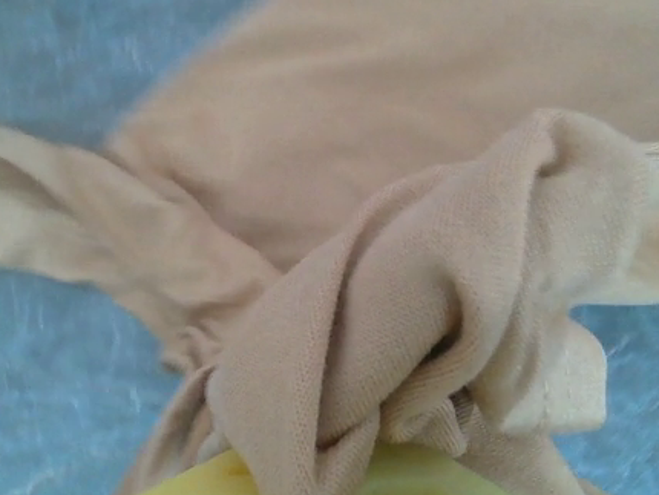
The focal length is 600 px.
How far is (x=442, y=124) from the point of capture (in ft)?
1.214

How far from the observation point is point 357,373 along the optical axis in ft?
0.239

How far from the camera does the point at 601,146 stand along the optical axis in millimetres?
72

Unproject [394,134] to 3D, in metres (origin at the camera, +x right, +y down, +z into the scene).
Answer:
(0.039, -0.069, 0.365)

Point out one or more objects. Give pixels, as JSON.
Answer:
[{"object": "cloth", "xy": [462, 173]}]

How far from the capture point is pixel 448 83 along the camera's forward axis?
1.235ft

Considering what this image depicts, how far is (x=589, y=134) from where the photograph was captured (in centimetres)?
7.3

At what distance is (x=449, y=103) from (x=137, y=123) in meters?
0.190

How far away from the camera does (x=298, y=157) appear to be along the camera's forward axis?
35.5 centimetres

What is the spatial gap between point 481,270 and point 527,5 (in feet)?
1.238

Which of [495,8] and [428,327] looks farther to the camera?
[495,8]

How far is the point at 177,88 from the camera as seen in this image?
356 mm

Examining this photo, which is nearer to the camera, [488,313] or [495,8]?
[488,313]

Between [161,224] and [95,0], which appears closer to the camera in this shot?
[161,224]

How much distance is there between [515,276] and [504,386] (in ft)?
0.068

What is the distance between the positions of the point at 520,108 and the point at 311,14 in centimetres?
14.3

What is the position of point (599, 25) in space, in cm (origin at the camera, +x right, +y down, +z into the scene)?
(17.7, -14.5, 39.7)

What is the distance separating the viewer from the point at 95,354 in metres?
0.320
